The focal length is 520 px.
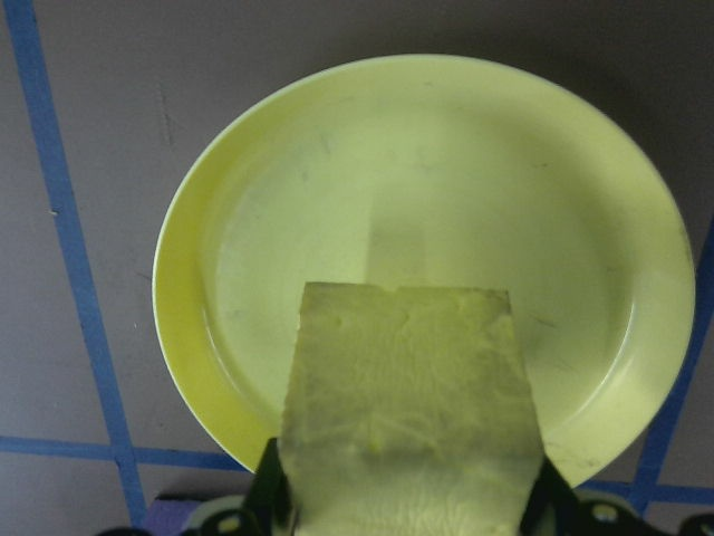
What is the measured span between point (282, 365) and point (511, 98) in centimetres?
13.2

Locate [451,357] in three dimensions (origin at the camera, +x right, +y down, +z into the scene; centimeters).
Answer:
(2.3, 2.3, 13.3)

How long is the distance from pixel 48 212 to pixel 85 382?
3.12 inches

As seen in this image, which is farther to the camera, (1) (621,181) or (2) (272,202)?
(2) (272,202)

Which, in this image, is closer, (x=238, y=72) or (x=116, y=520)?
(x=238, y=72)

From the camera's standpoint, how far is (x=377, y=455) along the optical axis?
4.50 inches

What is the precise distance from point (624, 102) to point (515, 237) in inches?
2.12

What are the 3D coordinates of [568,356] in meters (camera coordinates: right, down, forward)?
(0.079, 0.034, 0.198)

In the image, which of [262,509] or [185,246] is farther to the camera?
[185,246]

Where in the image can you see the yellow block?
(407, 413)

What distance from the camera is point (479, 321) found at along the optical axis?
0.465ft

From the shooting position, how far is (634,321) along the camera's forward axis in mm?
185

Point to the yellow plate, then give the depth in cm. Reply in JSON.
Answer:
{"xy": [445, 168], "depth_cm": 17.3}

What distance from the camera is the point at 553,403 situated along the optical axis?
0.206 meters

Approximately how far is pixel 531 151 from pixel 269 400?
0.468ft

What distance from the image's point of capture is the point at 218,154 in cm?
16.7

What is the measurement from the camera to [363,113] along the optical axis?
0.166 metres

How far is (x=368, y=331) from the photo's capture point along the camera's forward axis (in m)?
0.138

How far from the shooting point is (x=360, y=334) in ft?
0.449
